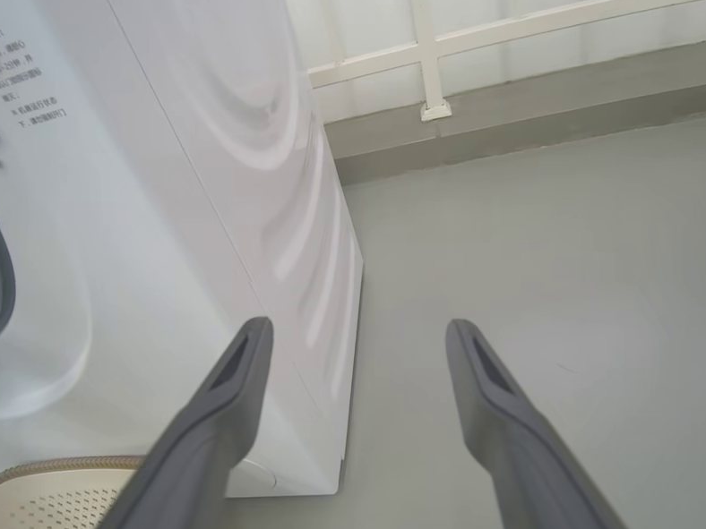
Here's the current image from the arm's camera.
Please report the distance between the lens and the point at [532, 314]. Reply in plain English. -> The point at [532, 314] has a depth from the camera of 64.0 cm.
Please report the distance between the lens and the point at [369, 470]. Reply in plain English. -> The point at [369, 470] has a depth from the camera of 51.1 cm.
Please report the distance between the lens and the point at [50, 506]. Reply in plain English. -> The point at [50, 506] has a depth from the camera of 49.5 cm.
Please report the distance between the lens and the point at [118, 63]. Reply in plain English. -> The point at [118, 63] has a depth from the camera of 24.3 cm.
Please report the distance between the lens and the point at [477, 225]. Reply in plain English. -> The point at [477, 225] has a depth from the camera of 86.7 cm.
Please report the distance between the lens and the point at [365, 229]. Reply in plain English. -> The point at [365, 229] has a depth from the camera of 97.0 cm.
